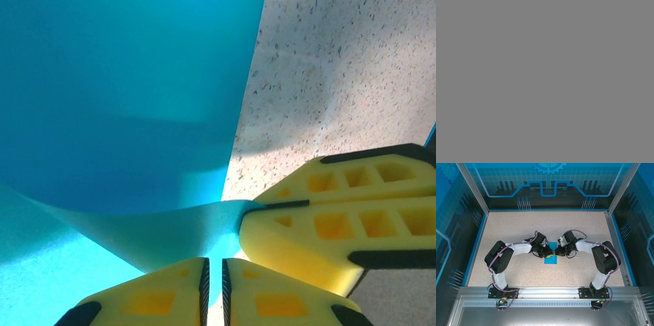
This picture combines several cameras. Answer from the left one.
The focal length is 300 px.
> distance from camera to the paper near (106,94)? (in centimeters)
8 centimeters.
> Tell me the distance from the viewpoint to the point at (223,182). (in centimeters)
14 centimeters.
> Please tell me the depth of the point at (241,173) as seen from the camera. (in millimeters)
146 millimeters.
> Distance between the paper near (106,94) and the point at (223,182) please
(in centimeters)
7 centimeters.
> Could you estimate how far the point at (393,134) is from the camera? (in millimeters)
317 millimeters.
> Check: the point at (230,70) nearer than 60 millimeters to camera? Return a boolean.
False
